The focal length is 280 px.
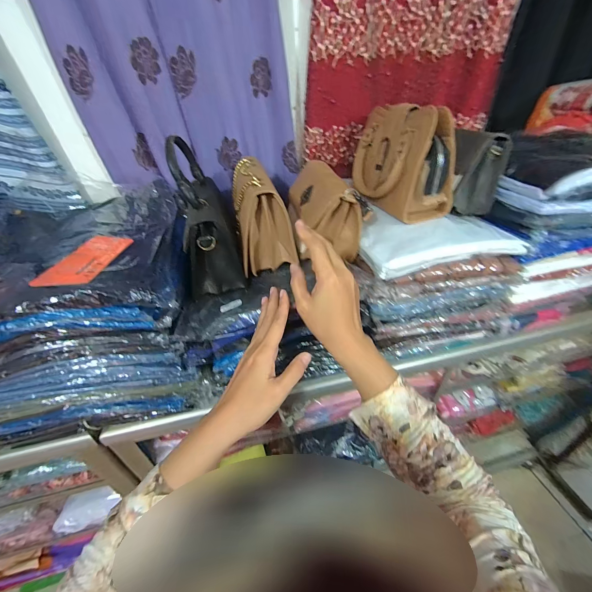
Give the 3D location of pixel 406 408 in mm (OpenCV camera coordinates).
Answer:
(123, 125, 306)

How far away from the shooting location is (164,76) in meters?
0.461

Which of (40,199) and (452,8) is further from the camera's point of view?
(40,199)

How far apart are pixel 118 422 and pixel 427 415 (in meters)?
0.470

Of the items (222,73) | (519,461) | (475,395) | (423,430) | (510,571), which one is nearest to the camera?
(510,571)

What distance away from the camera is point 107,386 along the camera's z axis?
405 millimetres

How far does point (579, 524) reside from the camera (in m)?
1.210

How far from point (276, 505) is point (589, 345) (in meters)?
0.989

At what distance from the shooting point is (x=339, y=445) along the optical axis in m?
0.759

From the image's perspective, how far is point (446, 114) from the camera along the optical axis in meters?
0.390

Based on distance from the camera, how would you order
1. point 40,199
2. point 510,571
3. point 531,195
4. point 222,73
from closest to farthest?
1. point 510,571
2. point 531,195
3. point 222,73
4. point 40,199

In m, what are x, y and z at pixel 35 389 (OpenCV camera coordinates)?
(-0.359, 0.129, 0.380)

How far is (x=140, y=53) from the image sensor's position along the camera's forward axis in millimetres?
437

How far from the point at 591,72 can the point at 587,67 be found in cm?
2.0

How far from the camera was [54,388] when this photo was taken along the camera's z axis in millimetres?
383

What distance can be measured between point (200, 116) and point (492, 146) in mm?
499

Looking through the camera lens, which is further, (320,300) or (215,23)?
(215,23)

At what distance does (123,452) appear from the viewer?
1.578ft

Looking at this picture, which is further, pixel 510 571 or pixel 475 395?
pixel 475 395

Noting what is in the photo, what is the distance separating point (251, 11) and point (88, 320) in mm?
542

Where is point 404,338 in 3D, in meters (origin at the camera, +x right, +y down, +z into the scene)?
(0.212, 0.082, 0.535)

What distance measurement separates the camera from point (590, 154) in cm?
41.5

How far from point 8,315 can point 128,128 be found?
38.9 cm
